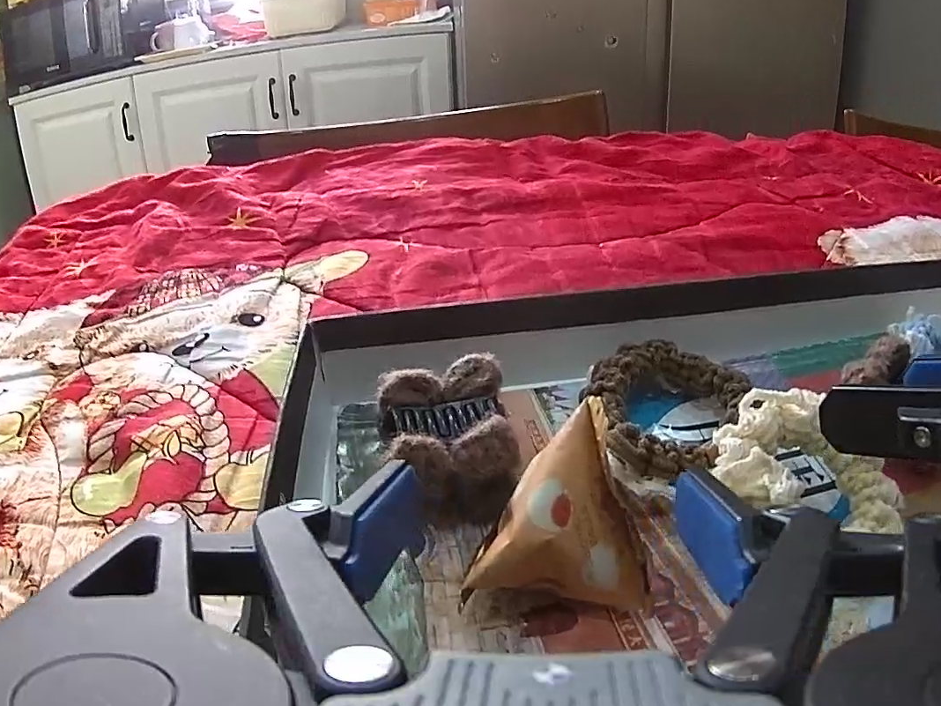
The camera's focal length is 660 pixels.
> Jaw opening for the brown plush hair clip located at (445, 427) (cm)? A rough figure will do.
4 cm.
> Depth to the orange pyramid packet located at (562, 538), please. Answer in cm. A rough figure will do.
15 cm.
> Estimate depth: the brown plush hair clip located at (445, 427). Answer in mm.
199 mm.
